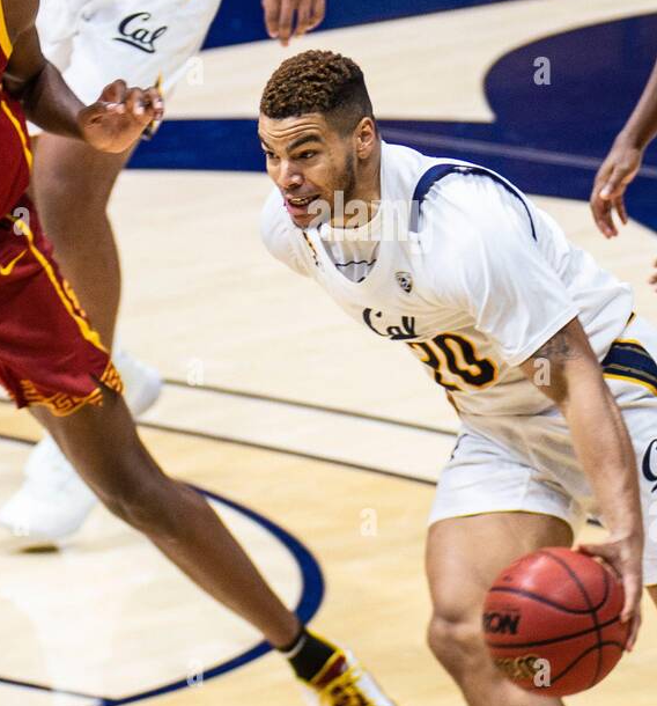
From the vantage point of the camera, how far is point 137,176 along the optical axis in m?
9.47

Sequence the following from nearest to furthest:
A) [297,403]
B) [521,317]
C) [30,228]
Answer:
1. [521,317]
2. [30,228]
3. [297,403]

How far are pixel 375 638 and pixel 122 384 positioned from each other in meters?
0.88

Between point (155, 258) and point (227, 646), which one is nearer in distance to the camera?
point (227, 646)

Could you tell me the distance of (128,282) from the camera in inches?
336

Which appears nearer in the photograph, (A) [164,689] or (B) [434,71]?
(A) [164,689]

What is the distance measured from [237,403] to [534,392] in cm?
257

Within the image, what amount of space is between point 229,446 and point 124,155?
124 cm

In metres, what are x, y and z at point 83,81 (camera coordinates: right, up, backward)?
(-0.55, 0.61, -6.96)

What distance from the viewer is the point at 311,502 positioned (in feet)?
22.8

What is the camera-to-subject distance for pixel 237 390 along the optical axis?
7704 millimetres

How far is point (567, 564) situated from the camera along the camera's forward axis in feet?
15.8

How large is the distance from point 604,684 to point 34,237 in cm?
141

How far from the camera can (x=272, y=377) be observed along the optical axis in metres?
7.76

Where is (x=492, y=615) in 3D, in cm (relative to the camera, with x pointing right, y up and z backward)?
(26, -41, -483)

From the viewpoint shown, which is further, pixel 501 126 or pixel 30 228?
pixel 501 126

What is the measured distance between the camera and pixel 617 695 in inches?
235

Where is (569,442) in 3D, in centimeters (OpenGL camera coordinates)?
(40, -15, -516)

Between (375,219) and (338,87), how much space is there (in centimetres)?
23

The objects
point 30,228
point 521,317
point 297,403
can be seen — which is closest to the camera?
point 521,317

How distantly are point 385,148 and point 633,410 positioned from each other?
0.61 meters

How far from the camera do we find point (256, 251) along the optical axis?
8.73 metres

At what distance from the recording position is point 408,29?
10.8 m
